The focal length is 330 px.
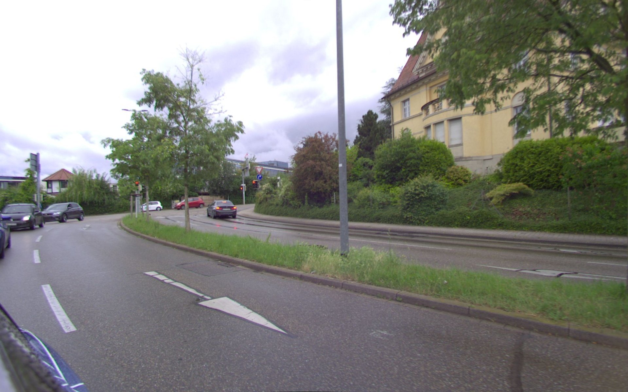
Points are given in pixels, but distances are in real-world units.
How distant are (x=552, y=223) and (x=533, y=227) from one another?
0.62m

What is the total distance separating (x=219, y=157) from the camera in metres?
11.3

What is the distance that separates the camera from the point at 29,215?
61.8ft

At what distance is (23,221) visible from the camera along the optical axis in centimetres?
1839

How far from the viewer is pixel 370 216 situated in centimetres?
1832

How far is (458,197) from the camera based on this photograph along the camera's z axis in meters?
16.8

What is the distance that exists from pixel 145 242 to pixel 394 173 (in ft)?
47.9

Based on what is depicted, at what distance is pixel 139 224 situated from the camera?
18.7 metres

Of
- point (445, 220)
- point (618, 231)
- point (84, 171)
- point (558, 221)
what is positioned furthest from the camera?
point (84, 171)

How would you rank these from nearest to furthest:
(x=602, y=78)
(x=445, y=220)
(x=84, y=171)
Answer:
(x=602, y=78)
(x=445, y=220)
(x=84, y=171)

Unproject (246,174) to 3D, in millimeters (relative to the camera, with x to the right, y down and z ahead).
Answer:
(-10487, -3391, 54758)

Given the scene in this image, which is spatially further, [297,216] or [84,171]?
[84,171]

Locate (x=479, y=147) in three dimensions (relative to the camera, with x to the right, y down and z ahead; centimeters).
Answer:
(1131, -308, 2163)

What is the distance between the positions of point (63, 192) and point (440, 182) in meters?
54.8

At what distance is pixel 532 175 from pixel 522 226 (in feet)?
10.3

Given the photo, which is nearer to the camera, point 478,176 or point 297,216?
point 478,176

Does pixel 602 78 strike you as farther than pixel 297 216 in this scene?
No

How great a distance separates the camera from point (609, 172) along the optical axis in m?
11.3

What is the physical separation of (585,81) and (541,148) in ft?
42.7

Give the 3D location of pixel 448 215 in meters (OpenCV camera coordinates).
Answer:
(6.45, 0.93, 15.14)

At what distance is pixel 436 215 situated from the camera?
51.0 ft

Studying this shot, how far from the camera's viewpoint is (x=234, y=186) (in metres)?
57.2

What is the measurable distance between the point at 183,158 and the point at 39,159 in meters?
39.8
